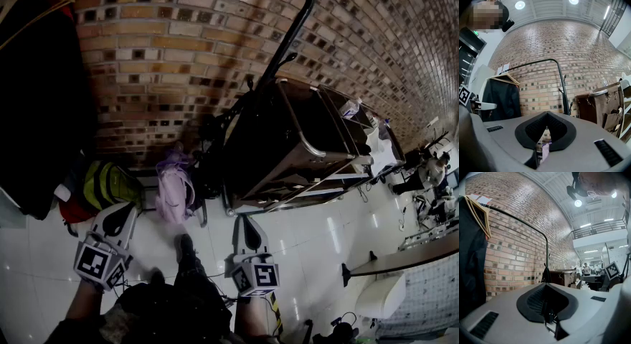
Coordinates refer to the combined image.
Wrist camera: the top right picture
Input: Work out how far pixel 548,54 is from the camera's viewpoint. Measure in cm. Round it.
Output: 89 cm.
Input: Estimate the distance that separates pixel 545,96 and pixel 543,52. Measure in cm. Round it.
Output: 88 cm.
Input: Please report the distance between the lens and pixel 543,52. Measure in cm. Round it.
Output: 93 cm.
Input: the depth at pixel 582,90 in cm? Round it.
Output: 65 cm.
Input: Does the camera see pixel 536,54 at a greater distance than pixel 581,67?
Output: Yes.
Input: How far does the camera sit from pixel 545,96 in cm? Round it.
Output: 72 cm.
